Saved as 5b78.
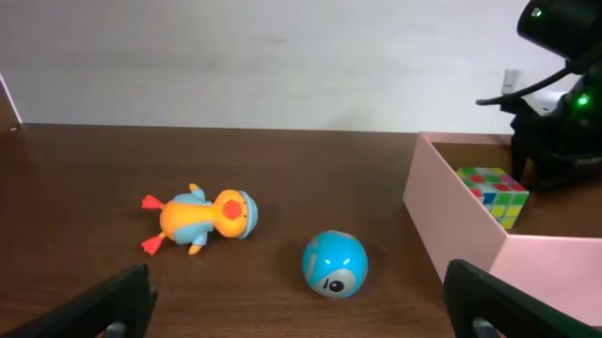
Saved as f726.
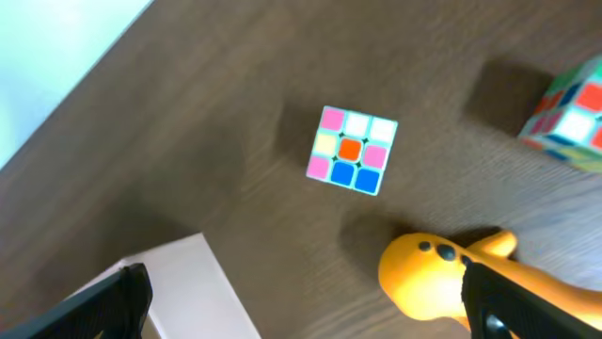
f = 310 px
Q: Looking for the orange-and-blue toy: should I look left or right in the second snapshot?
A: Right
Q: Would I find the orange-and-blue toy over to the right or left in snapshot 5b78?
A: Left
